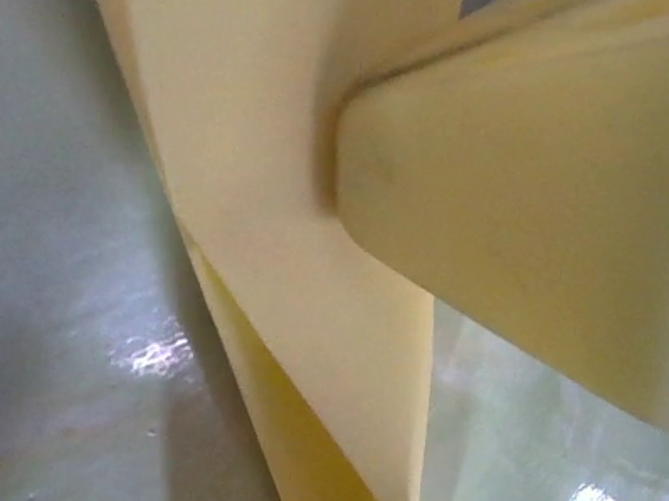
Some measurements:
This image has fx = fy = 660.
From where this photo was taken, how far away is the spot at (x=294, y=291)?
2.7 inches.
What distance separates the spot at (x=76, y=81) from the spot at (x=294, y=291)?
1.1 inches.
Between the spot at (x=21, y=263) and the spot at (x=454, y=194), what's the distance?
1.4 inches.
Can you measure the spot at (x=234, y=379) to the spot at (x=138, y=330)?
0.5 inches.
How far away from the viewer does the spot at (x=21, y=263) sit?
2.1 inches.
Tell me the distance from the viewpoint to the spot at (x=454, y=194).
2.3 inches.
